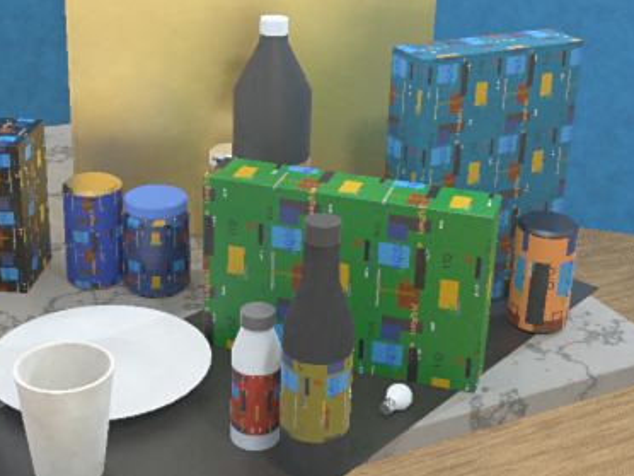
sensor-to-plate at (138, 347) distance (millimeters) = 1141
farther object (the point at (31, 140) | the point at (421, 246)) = point at (31, 140)
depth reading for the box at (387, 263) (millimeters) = 1062
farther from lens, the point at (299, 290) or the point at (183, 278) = point at (183, 278)
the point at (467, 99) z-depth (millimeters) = 1141
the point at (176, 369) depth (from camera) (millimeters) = 1095
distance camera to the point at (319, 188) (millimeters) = 1062
